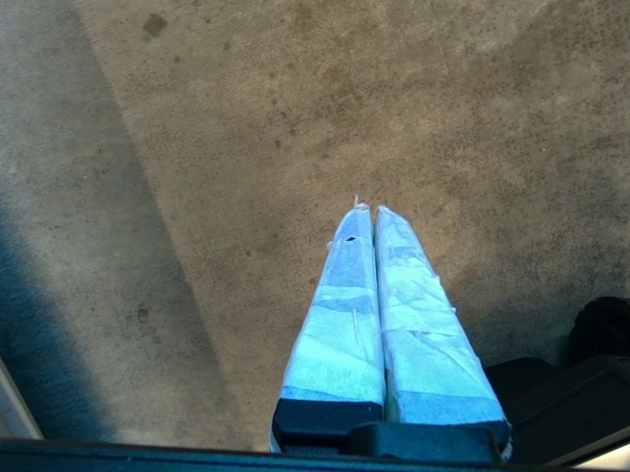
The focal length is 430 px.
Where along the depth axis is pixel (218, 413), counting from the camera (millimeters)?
563 millimeters.
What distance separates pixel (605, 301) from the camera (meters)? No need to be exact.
0.46 meters.
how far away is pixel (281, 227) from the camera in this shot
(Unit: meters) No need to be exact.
0.49 meters.
